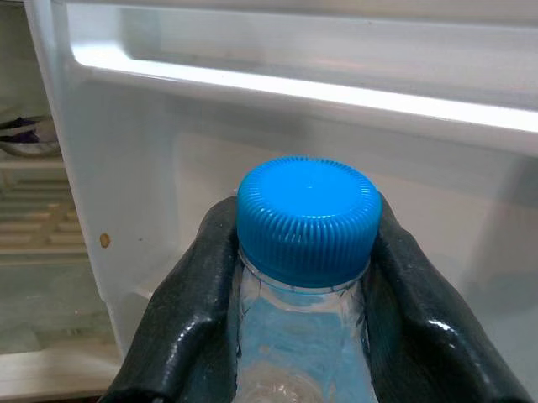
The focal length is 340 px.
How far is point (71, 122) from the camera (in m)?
0.236
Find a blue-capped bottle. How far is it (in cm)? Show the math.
Location: (308, 211)
Edges: (242, 279), (357, 280)
Size in the image = √((357 - 242)² + (280 - 279)²) = 115 px
Real size ≈ 2.4 cm
Distance from the camera = focal length · real size / size in the image = 340 · 2.4 / 115 = 7.1 cm
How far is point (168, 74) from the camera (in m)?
0.200
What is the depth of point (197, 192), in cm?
29.9
